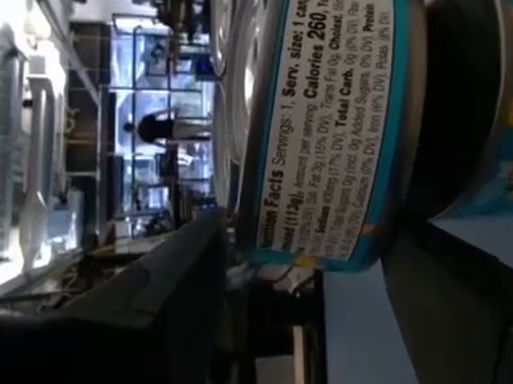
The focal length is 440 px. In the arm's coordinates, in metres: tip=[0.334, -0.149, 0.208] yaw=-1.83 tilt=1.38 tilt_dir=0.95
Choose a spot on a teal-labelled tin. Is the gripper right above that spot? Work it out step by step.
Teal-labelled tin: at (328, 103)
Spot straight below the gripper: (465, 214)
Offset right in the image ≈ 0.019 m (as if seen from straight overhead; perspective puts the point's pixel left of the landing spot)
Offset up in the image ≈ 0.028 m
Image right, in the arm's axes = (cos(yaw), sin(yaw)) = (cos(-1.83), sin(-1.83)) = (-0.256, -0.967)
Image up, in the arm's axes = (-sin(yaw), cos(yaw)) = (0.967, -0.256)
Move = offset right × image right + offset up × image up = 0.019 × (-0.256, -0.967) + 0.028 × (0.967, -0.256) = (0.022, -0.026) m
New position = tip + move = (0.334, -0.149) + (0.022, -0.026) = (0.356, -0.175) m
Length of the move = √(0.022² + (-0.026)²) = 0.034 m
Lined up (within 0.02 m)? 0.034 ≥ 0.02, so no
